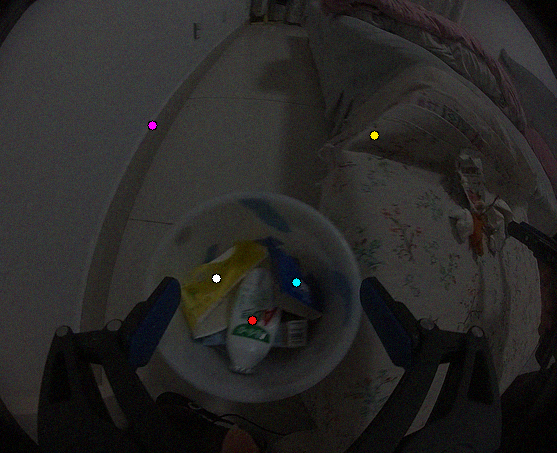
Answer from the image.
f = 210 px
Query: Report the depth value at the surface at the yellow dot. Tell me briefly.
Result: About 21.4 cm from the camera.
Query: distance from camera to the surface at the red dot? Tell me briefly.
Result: Looks like 19.9 cm.
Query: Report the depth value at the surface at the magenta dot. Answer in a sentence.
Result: The depth is 55.6 cm.
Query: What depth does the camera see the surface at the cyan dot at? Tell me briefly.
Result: About 19.2 cm from the camera.
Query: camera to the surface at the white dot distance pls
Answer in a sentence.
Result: The surface at the white dot sits about 21.7 cm away.
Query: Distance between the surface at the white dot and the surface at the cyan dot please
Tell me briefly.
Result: Approximately 8.6 cm.
